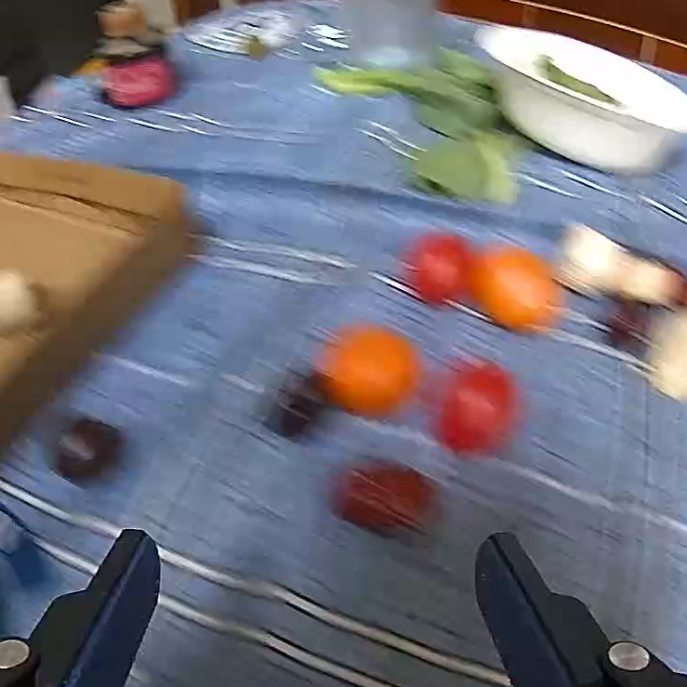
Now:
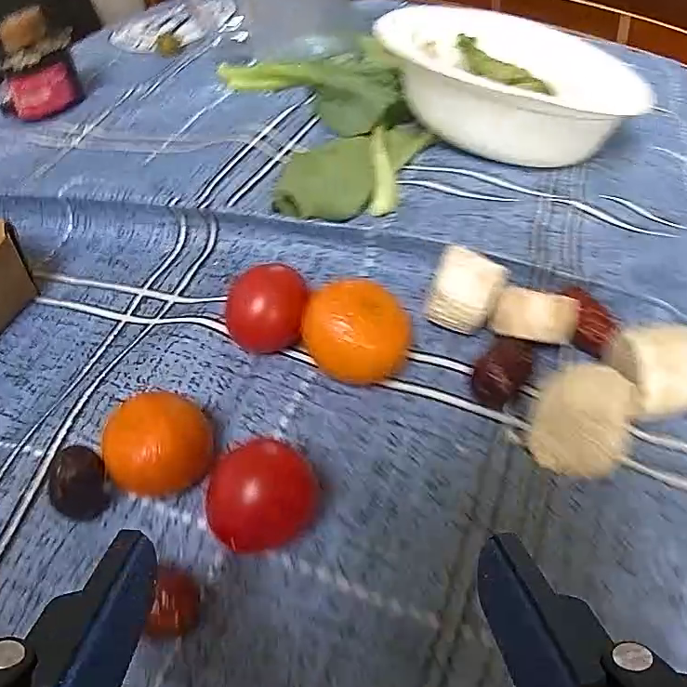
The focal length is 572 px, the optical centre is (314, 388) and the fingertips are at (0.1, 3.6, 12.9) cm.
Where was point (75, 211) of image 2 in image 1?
[214, 185]
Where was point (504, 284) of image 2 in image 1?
[615, 257]
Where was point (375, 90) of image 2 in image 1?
[472, 99]
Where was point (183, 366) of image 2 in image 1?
[370, 314]
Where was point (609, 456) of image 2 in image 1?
out of view
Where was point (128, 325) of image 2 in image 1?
[301, 282]
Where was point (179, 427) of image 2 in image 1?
[402, 354]
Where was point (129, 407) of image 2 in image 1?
[359, 337]
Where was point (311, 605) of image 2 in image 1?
[517, 495]
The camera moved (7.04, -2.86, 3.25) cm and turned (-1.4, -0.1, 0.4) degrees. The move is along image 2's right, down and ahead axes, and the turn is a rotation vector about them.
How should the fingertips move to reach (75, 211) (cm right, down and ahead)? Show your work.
In image 1: (214, 185)
Lens distortion: too large to triangulate
Depth ≈ 26.6 cm
Right of the camera ≈ -12.3 cm
Down from the camera ≈ -9.1 cm
From the fingertips = (right, down, depth) - fingertips = (-12.3, -9.1, 26.6) - (0.1, 3.6, 12.9) = (-12.4, -12.7, 13.7) cm
Is that point where the fingertips would close? no
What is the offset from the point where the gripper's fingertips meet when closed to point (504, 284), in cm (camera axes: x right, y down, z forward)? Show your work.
In image 1: (615, 257)
Lens distortion: too large to triangulate
Depth ≈ 18.8 cm
Right of the camera ≈ 6.6 cm
Down from the camera ≈ -3.6 cm
From the fingertips = (right, down, depth) - fingertips = (6.6, -3.6, 18.8) - (0.1, 3.6, 12.9) = (6.5, -7.2, 5.9) cm
Is that point where the fingertips would close? no
